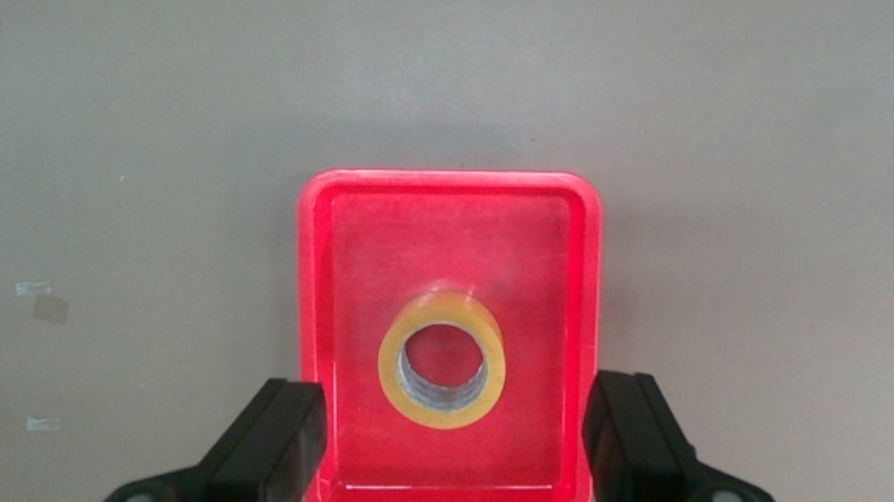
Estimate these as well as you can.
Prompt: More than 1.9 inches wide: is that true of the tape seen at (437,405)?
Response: yes

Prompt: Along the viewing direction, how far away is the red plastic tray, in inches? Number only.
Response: 22

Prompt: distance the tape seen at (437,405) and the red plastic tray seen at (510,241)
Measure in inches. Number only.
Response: 6

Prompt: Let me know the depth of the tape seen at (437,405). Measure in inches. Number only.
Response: 21

